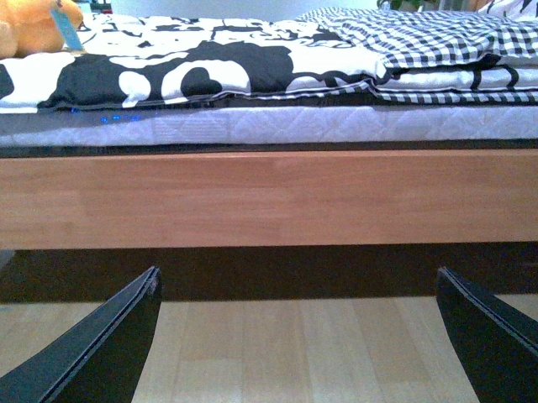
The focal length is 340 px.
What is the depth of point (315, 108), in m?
0.49
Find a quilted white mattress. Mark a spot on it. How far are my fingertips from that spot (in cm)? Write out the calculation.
Where the fingertips would meet: pixel (295, 280), depth ≈ 10.0 cm
Quilted white mattress: pixel (282, 125), depth ≈ 49.2 cm
Forward = object depth − fingertip depth = 49.2 − 10.0 = 39.2 cm
Right of the fingertips ≈ 1.3 cm
Down from the fingertips ≈ -14.0 cm
Total distance = √(forward² + right² + down²) = √(39.2² + 1.3² + (-14.0)²) = 41.6 cm
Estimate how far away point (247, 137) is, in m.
0.50
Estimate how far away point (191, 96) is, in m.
0.45
